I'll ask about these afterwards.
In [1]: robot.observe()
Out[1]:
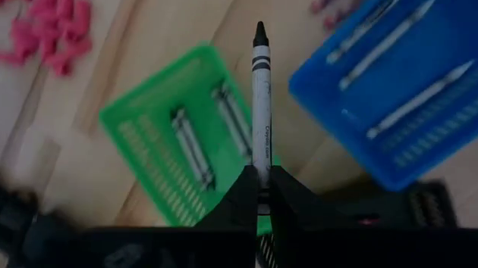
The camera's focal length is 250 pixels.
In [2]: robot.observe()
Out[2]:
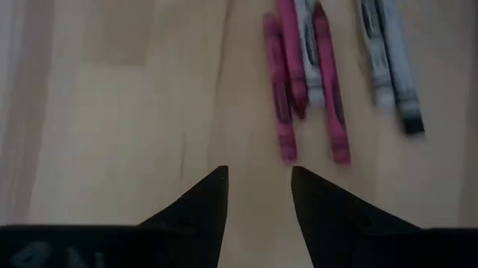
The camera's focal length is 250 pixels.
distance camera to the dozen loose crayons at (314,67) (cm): 13.1
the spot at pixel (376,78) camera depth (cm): 13.2
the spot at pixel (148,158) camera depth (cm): 14.7
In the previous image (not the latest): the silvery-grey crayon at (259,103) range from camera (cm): 10.0
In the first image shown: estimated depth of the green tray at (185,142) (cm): 24.2
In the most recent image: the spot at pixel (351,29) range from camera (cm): 13.6
